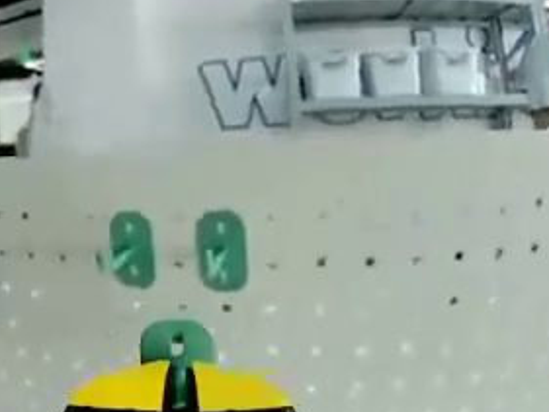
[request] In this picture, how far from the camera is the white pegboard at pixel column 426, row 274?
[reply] The white pegboard at pixel column 426, row 274 sits about 8.4 in away.
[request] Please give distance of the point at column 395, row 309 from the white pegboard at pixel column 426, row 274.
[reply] They're about 1.0 in apart.
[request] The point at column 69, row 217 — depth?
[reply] Looks like 8.7 in.
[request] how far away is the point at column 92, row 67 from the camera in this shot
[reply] Estimated at 93.9 in.
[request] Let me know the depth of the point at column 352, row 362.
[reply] I'd estimate 8.8 in.
